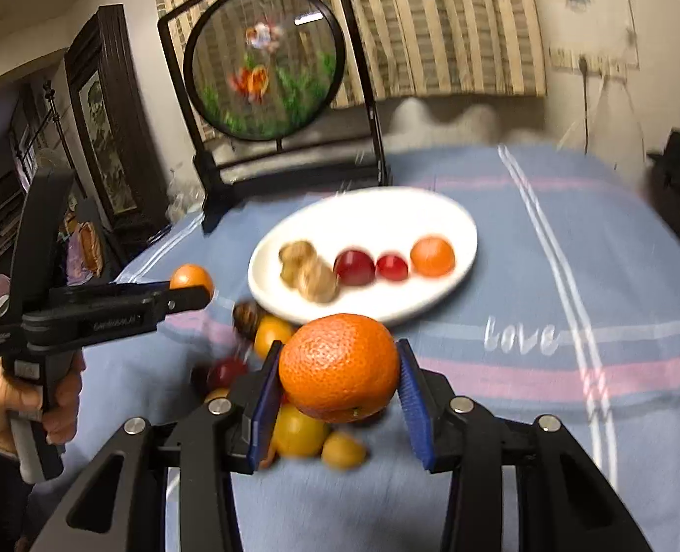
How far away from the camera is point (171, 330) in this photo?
324mm

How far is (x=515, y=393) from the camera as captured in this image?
6.97 inches

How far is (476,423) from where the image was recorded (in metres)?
0.065

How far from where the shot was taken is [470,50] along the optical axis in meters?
0.650

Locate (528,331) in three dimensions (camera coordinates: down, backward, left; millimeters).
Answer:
(46, -213, -155)

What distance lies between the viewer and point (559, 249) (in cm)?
26.5

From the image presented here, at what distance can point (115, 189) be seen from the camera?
136.0 cm

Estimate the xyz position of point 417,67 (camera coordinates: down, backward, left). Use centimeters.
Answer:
(-65.9, -77.3, -24.4)

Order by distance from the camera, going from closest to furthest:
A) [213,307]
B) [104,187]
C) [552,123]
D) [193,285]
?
[193,285] → [213,307] → [552,123] → [104,187]

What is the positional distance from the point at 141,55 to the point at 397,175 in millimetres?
1554

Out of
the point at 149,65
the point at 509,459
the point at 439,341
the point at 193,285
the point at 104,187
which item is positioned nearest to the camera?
the point at 509,459

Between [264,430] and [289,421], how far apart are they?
0.113 metres

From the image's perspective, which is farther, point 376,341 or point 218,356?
point 218,356

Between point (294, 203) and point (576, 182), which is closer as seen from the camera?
point (576, 182)

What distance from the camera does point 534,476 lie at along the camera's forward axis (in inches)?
2.00

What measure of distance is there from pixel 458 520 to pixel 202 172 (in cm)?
62.1

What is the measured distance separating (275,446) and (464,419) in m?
0.154

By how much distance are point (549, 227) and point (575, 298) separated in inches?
4.64

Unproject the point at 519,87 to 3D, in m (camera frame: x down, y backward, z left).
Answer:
(-0.581, -0.677, -0.553)

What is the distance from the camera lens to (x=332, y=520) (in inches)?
5.62

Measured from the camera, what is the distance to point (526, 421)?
0.158m

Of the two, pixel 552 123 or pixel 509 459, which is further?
pixel 552 123

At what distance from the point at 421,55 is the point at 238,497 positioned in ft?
3.521
